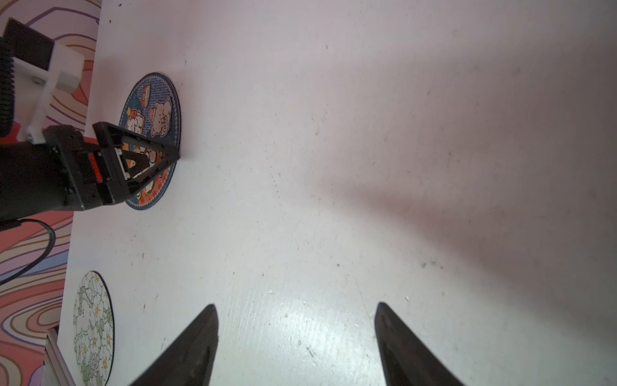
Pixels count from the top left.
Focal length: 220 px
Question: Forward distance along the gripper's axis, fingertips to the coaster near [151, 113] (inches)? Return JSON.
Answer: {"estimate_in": 10.3}

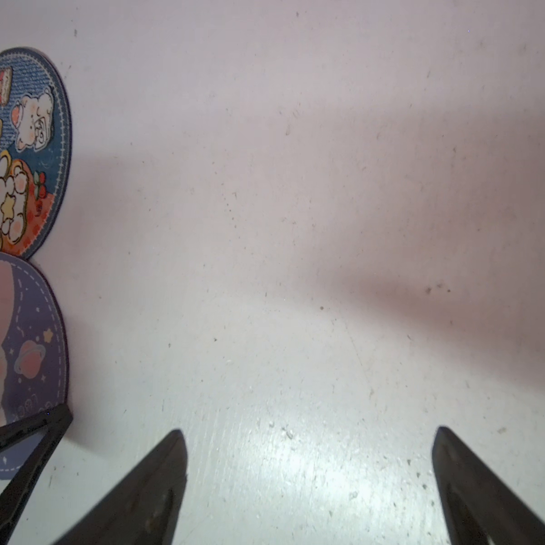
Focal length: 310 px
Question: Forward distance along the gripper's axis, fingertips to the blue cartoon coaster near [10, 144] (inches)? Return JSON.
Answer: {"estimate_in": 8.7}

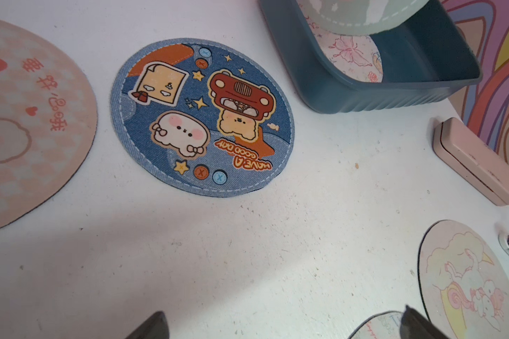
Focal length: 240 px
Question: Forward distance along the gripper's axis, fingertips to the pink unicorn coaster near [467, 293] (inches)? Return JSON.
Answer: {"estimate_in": 5.9}

